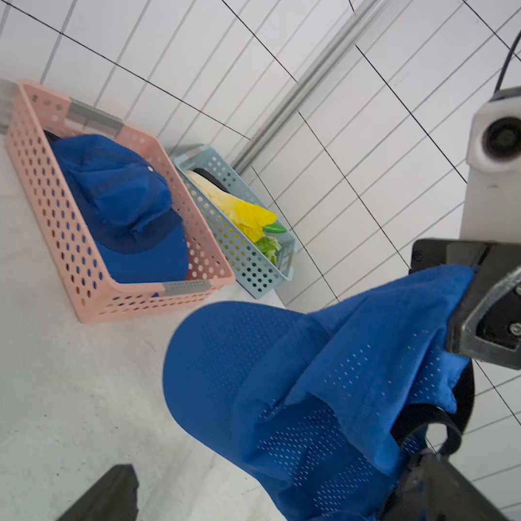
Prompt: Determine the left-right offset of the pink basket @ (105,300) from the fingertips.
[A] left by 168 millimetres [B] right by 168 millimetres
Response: [A]

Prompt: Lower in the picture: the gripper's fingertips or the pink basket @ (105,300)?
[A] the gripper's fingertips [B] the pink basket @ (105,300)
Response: [A]

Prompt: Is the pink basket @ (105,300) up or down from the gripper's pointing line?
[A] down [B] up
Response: [A]

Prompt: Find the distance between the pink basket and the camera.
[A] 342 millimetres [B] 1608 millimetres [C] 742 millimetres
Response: [A]

